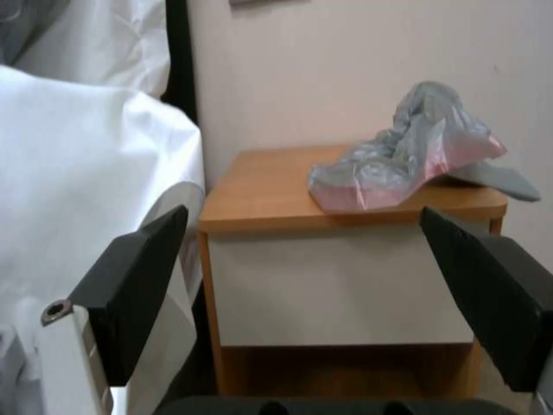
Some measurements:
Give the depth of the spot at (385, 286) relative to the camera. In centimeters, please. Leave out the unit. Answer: 35.5
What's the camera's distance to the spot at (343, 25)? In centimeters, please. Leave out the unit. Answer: 57.3
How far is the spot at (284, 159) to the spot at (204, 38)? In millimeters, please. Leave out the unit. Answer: 265
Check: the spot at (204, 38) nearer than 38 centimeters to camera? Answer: no
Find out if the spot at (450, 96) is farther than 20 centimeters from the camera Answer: yes
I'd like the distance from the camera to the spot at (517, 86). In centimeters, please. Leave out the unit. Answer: 58.0
